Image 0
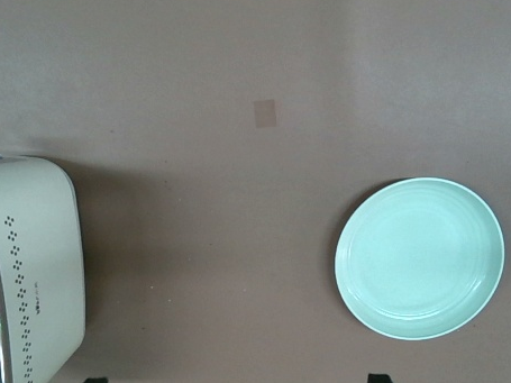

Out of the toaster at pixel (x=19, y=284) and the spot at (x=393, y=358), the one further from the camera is the spot at (x=393, y=358).
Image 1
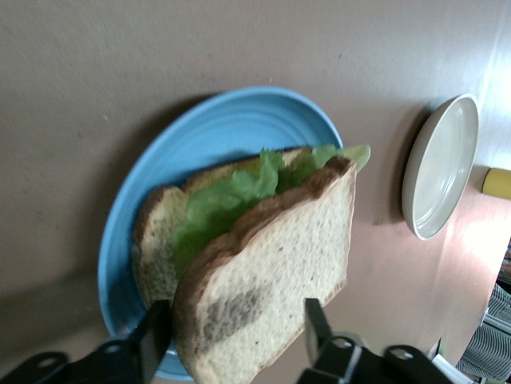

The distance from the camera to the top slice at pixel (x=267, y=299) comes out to 175 mm.
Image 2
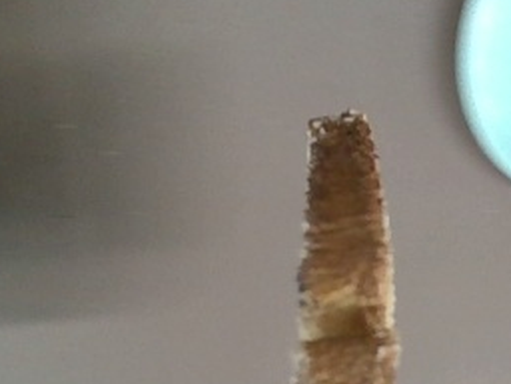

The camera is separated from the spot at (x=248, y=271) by 515 mm.
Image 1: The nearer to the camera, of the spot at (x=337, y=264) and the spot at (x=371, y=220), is the spot at (x=337, y=264).
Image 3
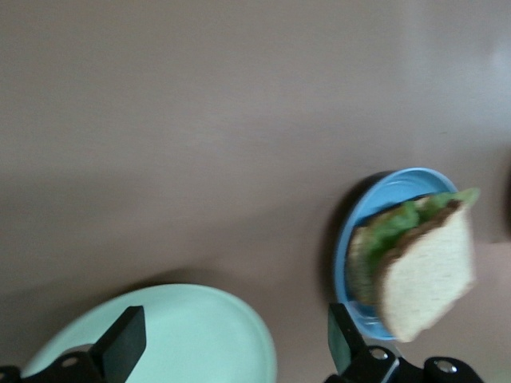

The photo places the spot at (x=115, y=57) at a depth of 231 mm.
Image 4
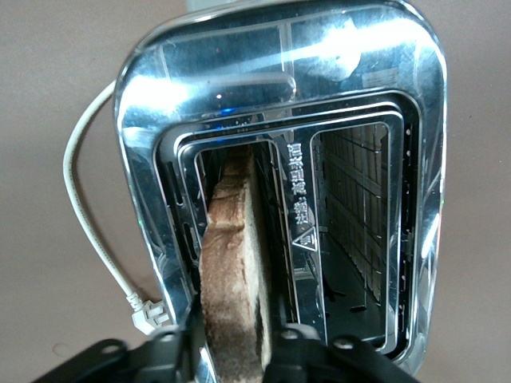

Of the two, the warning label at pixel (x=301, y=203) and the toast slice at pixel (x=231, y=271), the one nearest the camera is the toast slice.
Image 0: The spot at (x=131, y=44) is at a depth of 497 mm.
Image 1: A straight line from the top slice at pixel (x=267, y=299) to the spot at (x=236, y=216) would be 51 mm long.
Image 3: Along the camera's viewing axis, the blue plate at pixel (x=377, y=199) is 348 mm out.
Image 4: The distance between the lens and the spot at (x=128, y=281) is 358 mm.
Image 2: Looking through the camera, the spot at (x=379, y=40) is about 452 mm away.
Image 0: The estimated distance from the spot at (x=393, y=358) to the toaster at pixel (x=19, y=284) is 439 mm.
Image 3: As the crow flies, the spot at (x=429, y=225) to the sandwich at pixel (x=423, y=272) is 51 mm.
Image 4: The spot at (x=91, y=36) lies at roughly 271 mm from the camera.
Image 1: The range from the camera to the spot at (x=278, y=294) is 180 mm.
